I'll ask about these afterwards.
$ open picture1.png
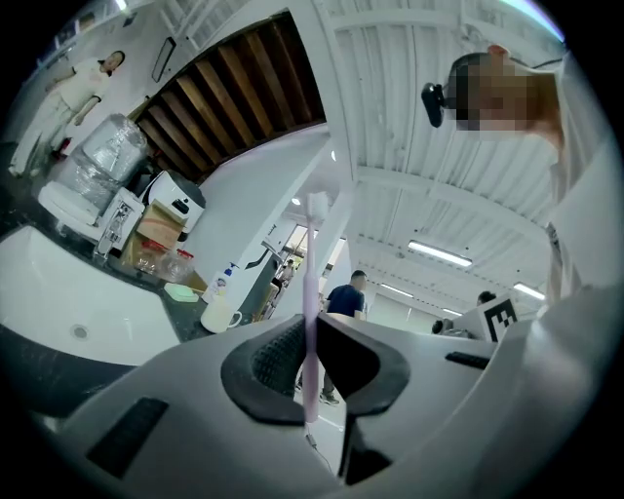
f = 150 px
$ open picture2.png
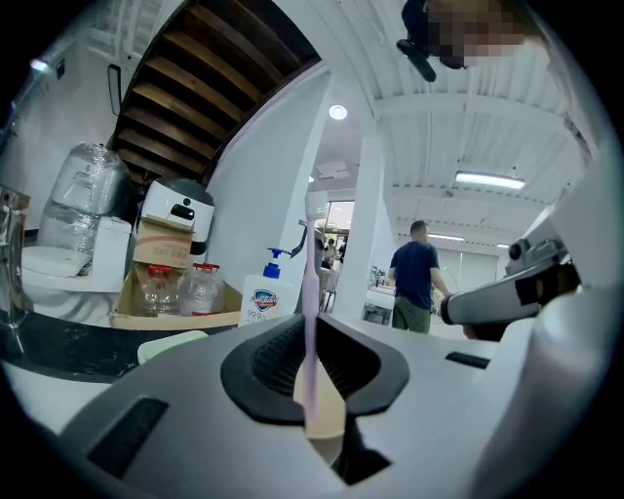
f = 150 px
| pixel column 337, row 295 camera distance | 1.32 m |
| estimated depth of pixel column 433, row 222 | 3.75 m |
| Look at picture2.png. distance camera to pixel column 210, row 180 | 1.73 m |
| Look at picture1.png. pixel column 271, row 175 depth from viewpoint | 1.36 m |
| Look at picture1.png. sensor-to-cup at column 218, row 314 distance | 0.37 m |
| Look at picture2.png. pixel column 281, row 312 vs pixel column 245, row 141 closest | pixel column 281, row 312 |
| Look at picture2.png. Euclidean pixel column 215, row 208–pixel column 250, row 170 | 0.56 m |
